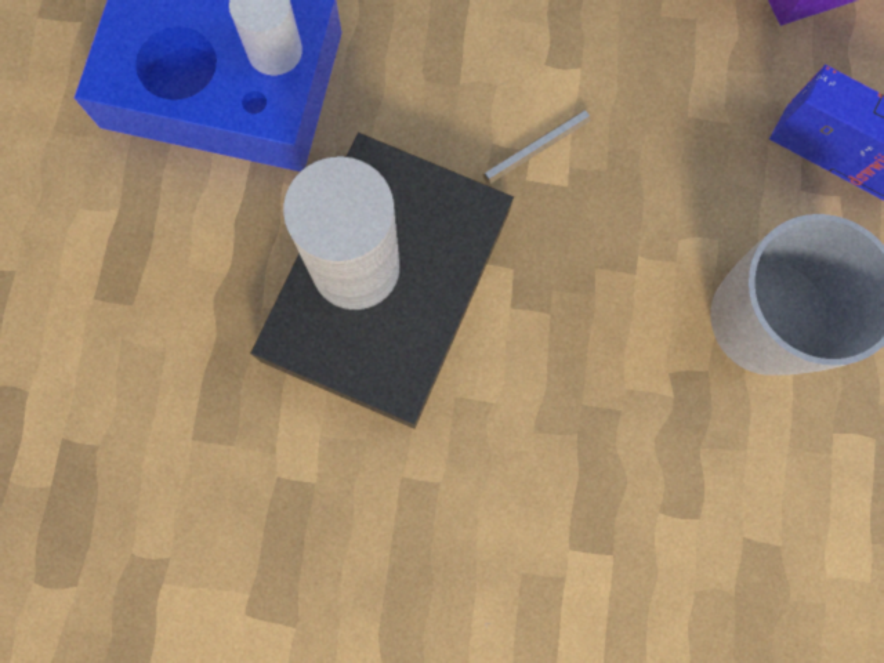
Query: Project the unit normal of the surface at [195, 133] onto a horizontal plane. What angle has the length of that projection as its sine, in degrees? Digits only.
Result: 90
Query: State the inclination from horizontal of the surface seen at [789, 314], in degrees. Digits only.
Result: 0
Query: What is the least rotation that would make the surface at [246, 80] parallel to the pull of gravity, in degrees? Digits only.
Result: 90
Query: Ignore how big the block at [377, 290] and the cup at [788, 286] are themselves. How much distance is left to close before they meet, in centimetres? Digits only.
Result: 9.5
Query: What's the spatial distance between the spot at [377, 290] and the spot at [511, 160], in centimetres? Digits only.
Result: 9.6
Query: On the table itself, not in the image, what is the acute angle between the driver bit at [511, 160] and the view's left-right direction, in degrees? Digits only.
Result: 34
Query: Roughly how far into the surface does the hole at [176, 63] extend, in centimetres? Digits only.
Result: 1.7
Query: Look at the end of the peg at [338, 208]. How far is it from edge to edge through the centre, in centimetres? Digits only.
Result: 3.6
